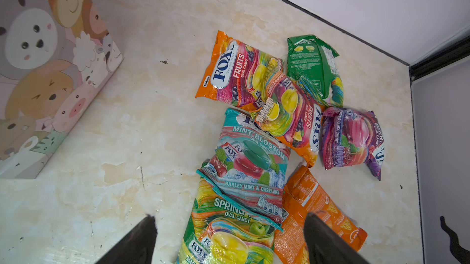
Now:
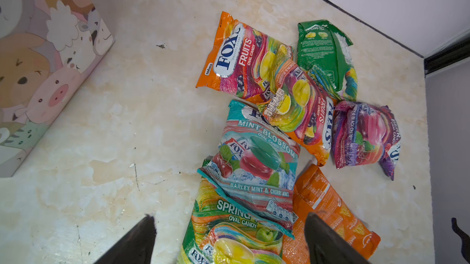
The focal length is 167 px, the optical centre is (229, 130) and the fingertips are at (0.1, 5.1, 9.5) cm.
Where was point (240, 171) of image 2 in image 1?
[234, 171]
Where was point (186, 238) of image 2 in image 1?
[186, 233]
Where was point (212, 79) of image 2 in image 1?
[209, 90]
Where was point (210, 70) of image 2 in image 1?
[208, 83]
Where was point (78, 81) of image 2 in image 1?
[93, 95]
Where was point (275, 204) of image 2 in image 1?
[265, 200]
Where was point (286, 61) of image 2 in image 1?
[276, 72]
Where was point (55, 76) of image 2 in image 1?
[76, 92]
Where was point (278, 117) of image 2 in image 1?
[268, 123]
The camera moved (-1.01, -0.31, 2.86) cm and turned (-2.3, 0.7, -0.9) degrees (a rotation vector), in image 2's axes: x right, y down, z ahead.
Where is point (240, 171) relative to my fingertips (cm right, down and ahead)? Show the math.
Match in image 1: (234, 171)
Lens distortion: small
With the camera's turn undone = (234, 171) rotated by (2.3, -0.7, 0.9) degrees = (231, 164)
Shift in x = 231 - 240 = -9 px, too small to triangulate
Estimated depth ~ 19.5 cm
Right of the camera ~ 1.3 cm
Down from the camera ~ 4.5 cm
Offset = (right, down, depth) - fingertips = (1.3, 4.5, 19.5) - (0.1, 5.1, 9.5) = (1.2, -0.6, 10.0) cm
If I closed now, would that point be between the fingertips? no
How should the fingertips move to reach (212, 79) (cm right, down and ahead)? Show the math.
Match in image 1: (209, 90)
Lens distortion: small
With the camera's turn undone = (209, 90) rotated by (2.3, -0.7, 0.9) degrees = (207, 82)
Shift in x = 207 - 212 = -5 px, too small to triangulate
Estimated depth ~ 25.7 cm
Right of the camera ~ -2.7 cm
Down from the camera ~ -7.2 cm
Offset = (right, down, depth) - fingertips = (-2.7, -7.2, 25.7) - (0.1, 5.1, 9.5) = (-2.8, -12.3, 16.2) cm
If I closed now, would that point be between the fingertips? no
